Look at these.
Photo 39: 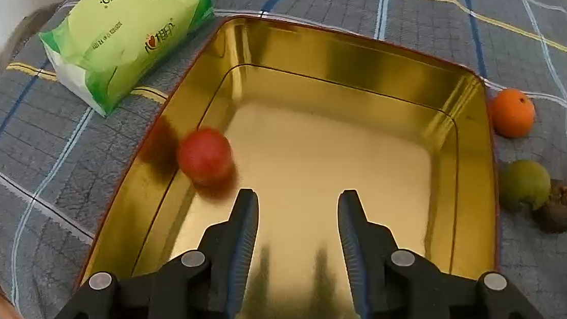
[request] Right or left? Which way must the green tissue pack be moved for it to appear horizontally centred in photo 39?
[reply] right
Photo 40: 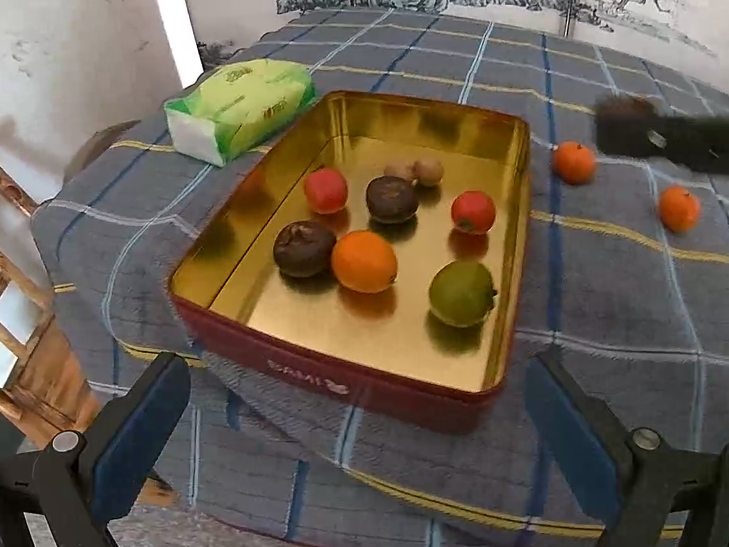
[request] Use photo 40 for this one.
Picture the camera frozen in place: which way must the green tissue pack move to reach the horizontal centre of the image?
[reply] right
